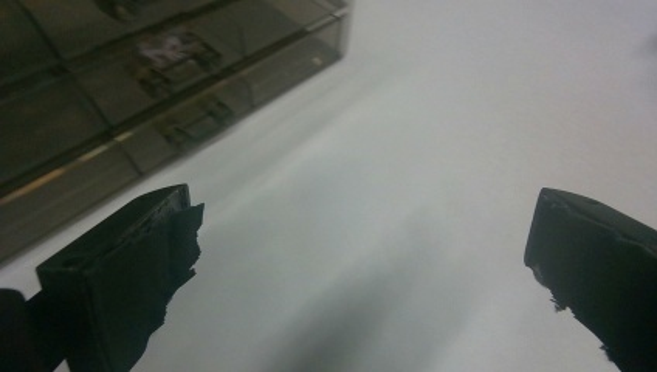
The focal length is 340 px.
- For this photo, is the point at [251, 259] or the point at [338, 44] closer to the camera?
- The point at [251, 259].
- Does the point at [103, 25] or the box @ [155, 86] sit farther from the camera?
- The box @ [155, 86].
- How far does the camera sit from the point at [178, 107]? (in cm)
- 15.9 centimeters.
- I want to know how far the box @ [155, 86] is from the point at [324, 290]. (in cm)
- 11.6 centimeters.
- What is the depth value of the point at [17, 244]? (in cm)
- 14.4 centimeters.
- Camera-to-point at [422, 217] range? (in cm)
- 17.6 centimeters.
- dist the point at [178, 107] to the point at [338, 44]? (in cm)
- 11.4 centimeters.
